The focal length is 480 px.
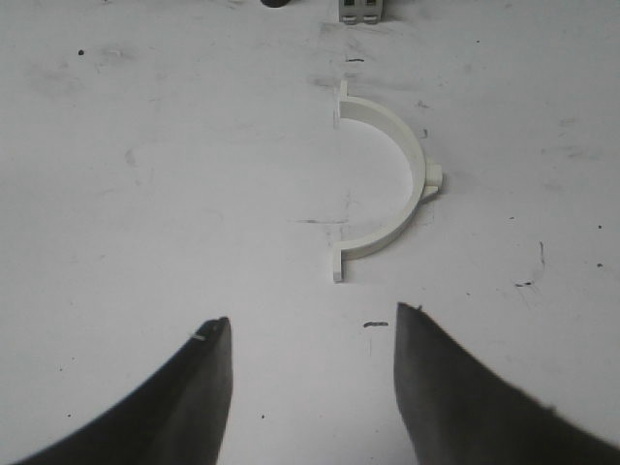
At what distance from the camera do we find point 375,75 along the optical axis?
383 mm

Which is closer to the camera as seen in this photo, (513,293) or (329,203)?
(513,293)

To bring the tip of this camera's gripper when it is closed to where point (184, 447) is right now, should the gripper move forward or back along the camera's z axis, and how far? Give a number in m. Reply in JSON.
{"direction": "back", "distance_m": 0.041}

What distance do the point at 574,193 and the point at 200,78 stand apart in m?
0.295

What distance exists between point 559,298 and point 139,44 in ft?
1.248

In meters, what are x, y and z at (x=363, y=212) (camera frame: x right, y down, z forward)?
(0.040, -0.006, 0.334)

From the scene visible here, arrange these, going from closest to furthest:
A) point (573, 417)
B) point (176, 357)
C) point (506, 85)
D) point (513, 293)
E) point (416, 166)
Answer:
1. point (176, 357)
2. point (573, 417)
3. point (513, 293)
4. point (416, 166)
5. point (506, 85)

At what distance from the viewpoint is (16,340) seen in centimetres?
31.5

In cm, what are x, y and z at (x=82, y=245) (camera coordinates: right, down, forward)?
(-15.9, 1.7, 34.0)

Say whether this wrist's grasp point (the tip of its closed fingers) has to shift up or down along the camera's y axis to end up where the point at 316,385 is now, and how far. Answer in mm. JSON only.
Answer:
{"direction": "down", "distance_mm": 67}

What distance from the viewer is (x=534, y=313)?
29.7 centimetres

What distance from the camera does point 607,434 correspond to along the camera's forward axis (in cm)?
26.7

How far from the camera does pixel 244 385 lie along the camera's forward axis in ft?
0.960

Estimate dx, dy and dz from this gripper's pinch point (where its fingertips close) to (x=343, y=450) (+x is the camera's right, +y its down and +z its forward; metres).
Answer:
(0.018, 0.099, 0.157)

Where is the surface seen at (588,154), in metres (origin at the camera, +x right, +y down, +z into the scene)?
(0.198, -0.047, 0.339)

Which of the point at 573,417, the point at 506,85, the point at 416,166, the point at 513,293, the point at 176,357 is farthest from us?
the point at 506,85

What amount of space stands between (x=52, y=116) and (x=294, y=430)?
30.6 centimetres

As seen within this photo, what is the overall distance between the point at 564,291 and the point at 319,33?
10.73 inches

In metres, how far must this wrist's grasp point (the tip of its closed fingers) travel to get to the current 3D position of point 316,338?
0.189

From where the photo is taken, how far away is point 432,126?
35.9cm

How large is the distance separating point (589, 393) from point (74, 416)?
30.5 cm

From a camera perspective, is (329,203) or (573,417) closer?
(573,417)

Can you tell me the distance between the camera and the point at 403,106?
1.209 ft

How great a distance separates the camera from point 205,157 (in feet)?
1.189

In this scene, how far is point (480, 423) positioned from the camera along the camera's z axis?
68 mm

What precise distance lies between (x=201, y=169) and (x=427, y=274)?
180mm

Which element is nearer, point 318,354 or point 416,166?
point 318,354
